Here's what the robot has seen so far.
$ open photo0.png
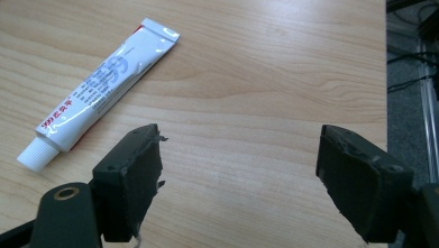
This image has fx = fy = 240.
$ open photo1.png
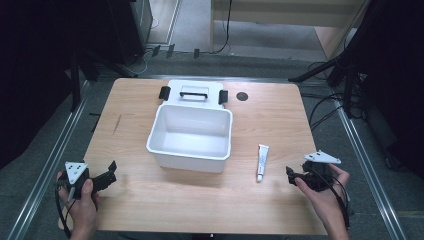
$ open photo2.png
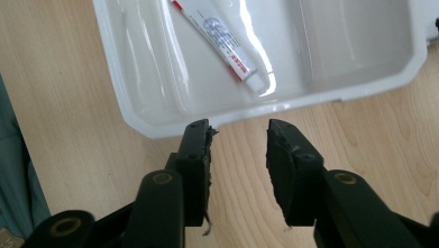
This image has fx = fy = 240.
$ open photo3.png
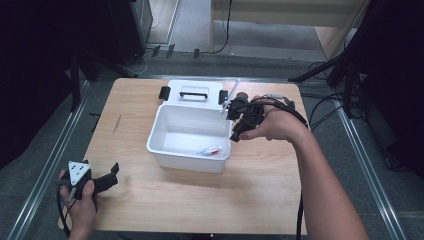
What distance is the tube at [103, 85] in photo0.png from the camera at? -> roughly 15.8 cm
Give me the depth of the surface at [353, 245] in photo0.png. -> roughly 14.5 cm
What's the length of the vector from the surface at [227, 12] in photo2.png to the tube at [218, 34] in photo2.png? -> roughly 2.6 cm
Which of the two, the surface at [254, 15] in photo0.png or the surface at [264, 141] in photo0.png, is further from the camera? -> the surface at [254, 15] in photo0.png
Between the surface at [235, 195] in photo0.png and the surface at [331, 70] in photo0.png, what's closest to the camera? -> the surface at [235, 195] in photo0.png
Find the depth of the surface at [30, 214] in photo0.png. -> roughly 13.8 cm
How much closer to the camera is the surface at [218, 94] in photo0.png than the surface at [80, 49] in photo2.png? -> 8.1 cm
